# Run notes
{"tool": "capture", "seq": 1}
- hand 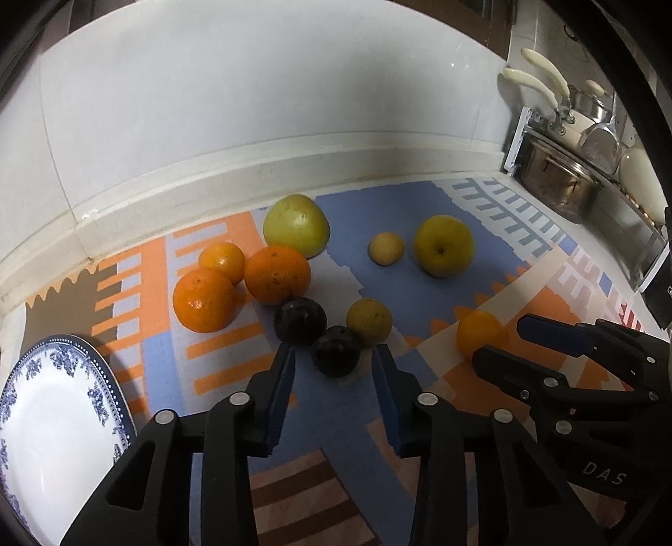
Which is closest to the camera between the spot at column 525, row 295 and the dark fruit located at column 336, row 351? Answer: The dark fruit located at column 336, row 351.
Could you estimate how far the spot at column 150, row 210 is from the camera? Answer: Around 20 centimetres.
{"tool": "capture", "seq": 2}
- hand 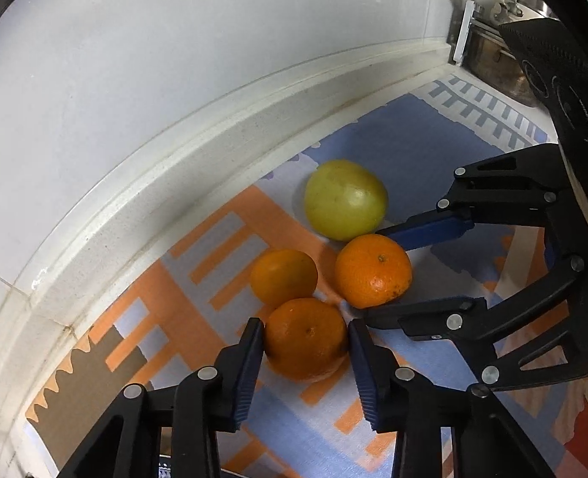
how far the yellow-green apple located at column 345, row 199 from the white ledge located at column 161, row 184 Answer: Around 12 centimetres.
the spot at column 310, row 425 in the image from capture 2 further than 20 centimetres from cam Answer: No.
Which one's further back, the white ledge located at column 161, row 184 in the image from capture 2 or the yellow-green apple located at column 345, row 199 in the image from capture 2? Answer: The white ledge.
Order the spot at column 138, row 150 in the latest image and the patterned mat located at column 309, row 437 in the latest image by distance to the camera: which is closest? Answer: The patterned mat located at column 309, row 437 in the latest image.
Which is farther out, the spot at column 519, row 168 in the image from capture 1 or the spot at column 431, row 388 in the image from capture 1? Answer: The spot at column 519, row 168 in the image from capture 1.
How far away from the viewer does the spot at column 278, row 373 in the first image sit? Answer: Around 9 centimetres.
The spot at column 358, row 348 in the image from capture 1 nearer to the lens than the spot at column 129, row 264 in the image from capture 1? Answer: Yes.
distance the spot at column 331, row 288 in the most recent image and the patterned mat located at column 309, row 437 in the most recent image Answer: Around 9 centimetres.
